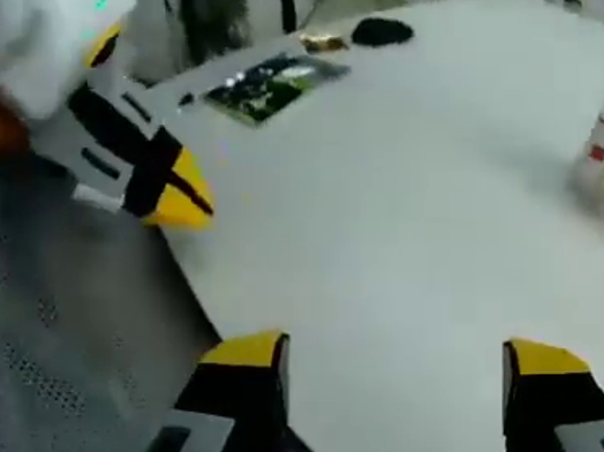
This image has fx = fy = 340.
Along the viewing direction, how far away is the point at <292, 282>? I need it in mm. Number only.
231
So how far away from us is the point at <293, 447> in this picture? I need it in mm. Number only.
167
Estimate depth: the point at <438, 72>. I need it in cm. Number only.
39.2
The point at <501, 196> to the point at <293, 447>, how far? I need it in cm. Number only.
24.8
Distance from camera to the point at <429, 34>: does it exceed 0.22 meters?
yes
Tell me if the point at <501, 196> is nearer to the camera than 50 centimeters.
yes
